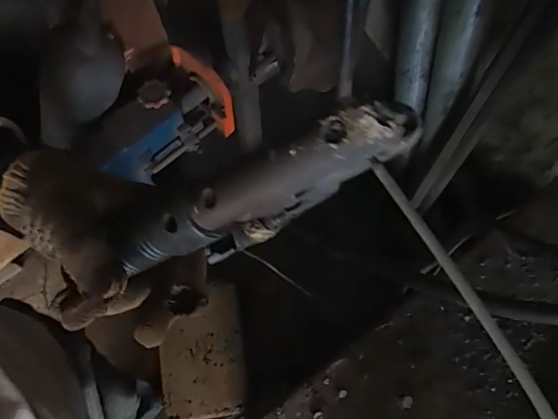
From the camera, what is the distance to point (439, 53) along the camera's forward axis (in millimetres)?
954

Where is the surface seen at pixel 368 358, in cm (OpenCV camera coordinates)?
(6.5, 10.8, 32.9)

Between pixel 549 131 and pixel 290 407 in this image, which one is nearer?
pixel 290 407

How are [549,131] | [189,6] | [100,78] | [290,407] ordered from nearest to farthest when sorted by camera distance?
1. [290,407]
2. [100,78]
3. [549,131]
4. [189,6]

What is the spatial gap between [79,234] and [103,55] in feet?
2.313

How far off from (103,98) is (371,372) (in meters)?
0.811

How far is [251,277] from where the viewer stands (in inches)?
41.96

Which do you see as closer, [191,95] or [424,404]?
[424,404]

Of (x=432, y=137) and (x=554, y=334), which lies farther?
(x=432, y=137)

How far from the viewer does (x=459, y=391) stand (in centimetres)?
32.5

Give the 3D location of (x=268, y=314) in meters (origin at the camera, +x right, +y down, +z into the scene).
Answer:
(-0.026, 0.247, 1.065)

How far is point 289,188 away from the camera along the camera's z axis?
0.199 metres

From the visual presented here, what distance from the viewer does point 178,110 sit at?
38.47 inches

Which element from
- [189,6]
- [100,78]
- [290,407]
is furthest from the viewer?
[189,6]

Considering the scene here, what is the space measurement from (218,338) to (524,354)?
81.8 cm

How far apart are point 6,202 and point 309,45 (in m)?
0.704

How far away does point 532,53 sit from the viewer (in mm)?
823

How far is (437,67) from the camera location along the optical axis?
0.974 meters

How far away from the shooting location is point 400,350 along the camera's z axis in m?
0.333

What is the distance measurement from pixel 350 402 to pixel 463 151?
83.6 centimetres

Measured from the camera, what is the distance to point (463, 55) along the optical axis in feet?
3.027

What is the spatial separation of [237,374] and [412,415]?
0.790 m

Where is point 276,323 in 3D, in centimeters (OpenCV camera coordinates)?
(-0.7, 26.6, 106.0)
